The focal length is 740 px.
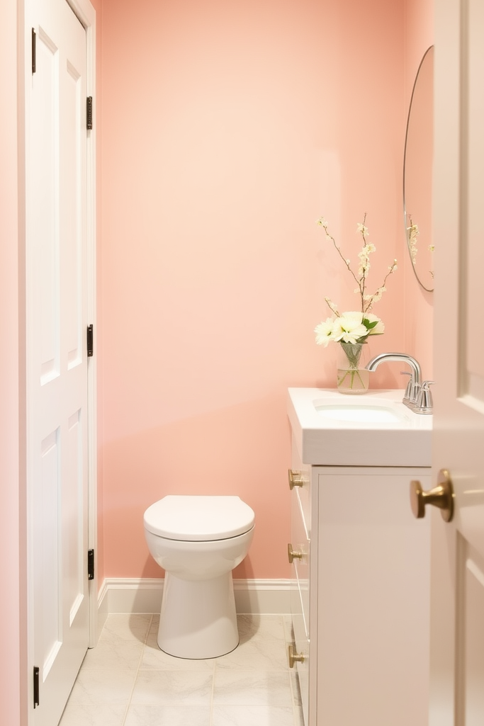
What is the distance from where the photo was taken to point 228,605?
8.32ft

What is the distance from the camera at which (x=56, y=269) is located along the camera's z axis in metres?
2.05

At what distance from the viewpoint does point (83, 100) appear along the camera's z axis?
2.37m

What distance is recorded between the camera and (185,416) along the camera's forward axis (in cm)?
277

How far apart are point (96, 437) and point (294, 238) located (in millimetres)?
1009

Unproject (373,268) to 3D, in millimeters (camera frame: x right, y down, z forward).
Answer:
(486, -351, 2711)

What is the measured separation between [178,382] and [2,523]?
1.27 metres

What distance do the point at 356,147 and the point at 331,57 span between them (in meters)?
0.34

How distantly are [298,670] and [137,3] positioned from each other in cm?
230

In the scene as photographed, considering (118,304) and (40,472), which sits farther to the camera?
(118,304)

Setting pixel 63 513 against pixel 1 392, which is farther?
pixel 63 513

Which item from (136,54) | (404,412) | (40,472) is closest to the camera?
(40,472)

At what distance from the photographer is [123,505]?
280 cm

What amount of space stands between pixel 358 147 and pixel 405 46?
0.39 metres

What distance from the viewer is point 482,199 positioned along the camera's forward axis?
0.84 metres

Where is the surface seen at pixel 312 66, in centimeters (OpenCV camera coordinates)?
(25, -108, 264)

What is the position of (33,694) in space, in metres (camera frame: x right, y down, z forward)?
(-0.49, 0.78, 1.78)

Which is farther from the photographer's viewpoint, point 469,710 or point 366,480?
point 366,480

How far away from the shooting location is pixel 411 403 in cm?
222

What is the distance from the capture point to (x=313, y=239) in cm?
270

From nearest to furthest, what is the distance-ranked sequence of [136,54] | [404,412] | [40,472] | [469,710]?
[469,710] → [40,472] → [404,412] → [136,54]

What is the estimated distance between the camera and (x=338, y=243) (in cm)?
270

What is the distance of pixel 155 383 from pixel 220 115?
3.33 ft
